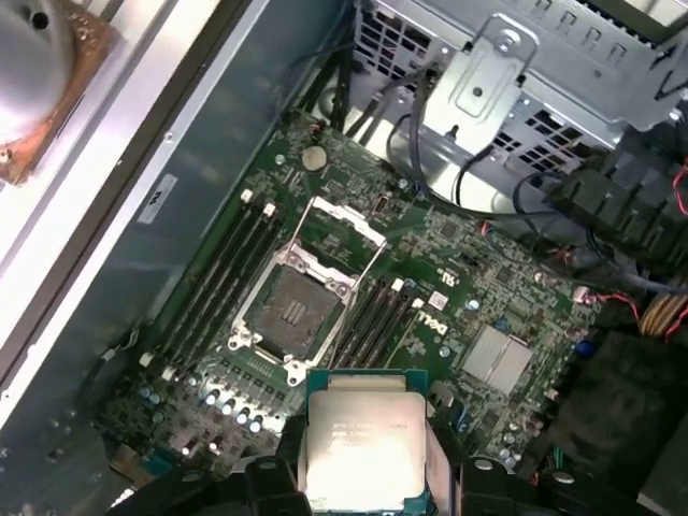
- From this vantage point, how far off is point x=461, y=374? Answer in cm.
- 34.5 cm.
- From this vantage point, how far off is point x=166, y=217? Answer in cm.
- 25.3 cm.
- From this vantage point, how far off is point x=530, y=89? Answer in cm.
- 27.0 cm.
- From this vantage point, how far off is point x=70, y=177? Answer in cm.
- 35.8 cm.
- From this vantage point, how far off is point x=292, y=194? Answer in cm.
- 34.5 cm.
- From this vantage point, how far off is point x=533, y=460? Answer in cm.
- 33.1 cm.
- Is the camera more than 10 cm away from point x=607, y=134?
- Yes.
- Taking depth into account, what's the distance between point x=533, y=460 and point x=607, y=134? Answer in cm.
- 24.5 cm.
